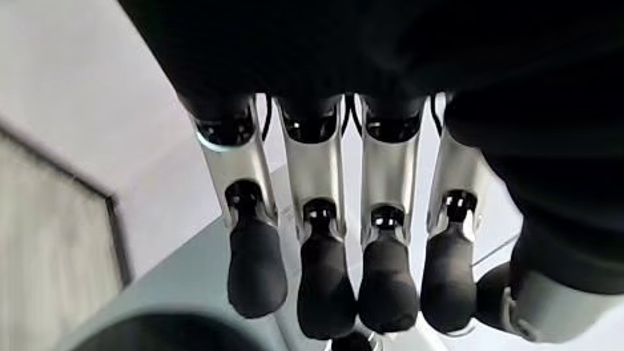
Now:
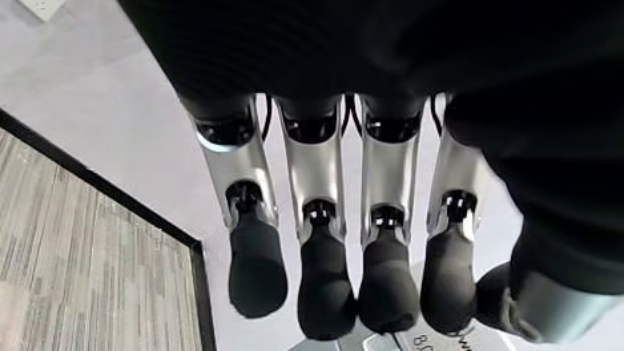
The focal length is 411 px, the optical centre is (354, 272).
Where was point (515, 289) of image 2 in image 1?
on the gripper
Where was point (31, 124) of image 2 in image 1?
out of view
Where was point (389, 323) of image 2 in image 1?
on the gripper
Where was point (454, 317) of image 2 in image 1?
on the gripper
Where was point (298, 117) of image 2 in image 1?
on the gripper
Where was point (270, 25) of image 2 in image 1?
on the gripper
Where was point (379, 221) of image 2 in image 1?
on the gripper
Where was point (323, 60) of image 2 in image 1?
on the gripper
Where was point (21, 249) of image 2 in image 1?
out of view
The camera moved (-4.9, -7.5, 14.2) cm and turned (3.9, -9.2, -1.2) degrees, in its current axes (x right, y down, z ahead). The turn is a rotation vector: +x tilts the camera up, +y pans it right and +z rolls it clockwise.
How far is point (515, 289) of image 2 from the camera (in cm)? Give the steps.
Match in image 1: it moves with the camera, so can't triangulate
Depth: about 9.9 cm
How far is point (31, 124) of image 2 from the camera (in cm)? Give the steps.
Match in image 1: out of view, so can't triangulate
Depth: about 115.9 cm
